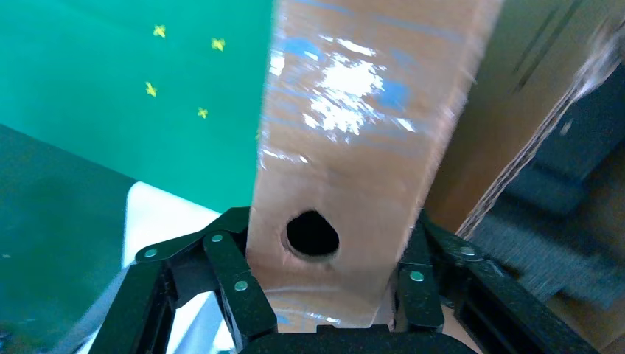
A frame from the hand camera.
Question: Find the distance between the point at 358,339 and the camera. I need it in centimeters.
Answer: 7.1cm

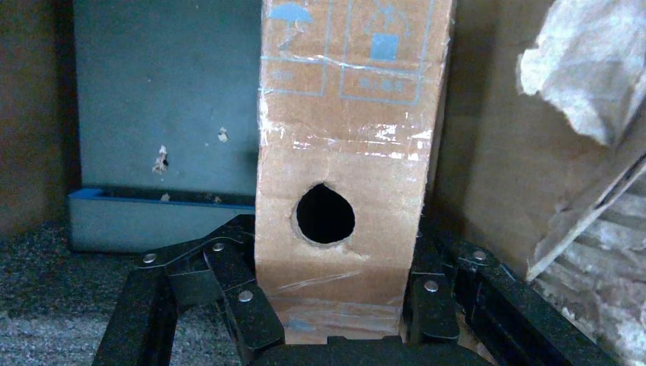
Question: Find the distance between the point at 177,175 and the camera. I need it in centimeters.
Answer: 24.1cm

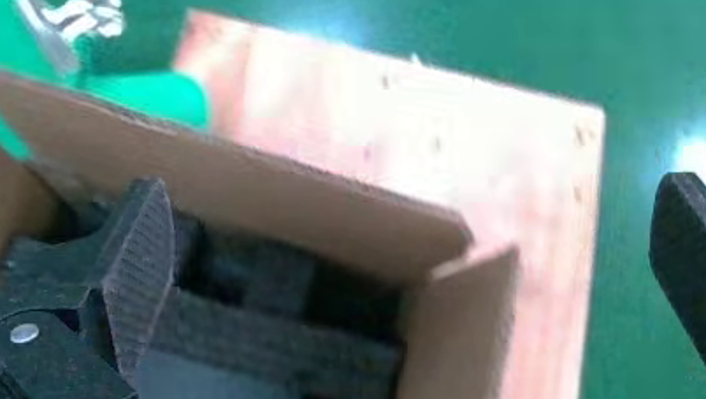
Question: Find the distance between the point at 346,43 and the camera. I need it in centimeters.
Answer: 55.6cm

